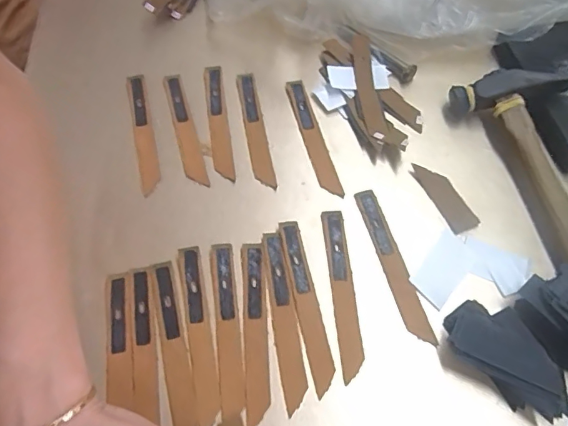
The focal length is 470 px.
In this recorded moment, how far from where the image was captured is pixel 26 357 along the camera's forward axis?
25.0 cm

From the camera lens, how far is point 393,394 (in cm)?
30.8

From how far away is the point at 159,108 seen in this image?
0.420 m

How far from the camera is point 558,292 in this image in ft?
1.019

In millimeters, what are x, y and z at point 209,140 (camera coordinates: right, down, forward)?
(-65, -63, 406)

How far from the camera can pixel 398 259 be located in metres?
0.351

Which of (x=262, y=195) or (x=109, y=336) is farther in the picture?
(x=262, y=195)

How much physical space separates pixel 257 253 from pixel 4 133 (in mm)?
184

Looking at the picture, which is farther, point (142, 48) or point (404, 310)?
point (142, 48)

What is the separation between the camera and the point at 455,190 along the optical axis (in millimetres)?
380

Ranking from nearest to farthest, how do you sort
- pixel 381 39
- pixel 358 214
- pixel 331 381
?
1. pixel 331 381
2. pixel 358 214
3. pixel 381 39

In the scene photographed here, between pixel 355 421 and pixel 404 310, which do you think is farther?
pixel 404 310

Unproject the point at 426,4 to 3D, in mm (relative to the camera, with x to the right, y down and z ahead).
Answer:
(127, -187, 417)

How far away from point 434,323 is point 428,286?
0.027 metres

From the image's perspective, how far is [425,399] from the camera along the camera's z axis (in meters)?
0.307

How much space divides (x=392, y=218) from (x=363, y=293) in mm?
68

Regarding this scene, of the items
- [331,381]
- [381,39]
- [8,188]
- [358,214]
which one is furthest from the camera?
[381,39]

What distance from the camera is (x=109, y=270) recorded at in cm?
35.0

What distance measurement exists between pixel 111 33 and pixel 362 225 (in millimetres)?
332

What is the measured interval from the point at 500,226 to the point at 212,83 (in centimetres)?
27.8

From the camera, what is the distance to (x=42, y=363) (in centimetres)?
25.1

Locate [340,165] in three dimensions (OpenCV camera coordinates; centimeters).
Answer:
(4.7, -4.0, 39.2)

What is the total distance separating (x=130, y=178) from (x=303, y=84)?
7.07 inches
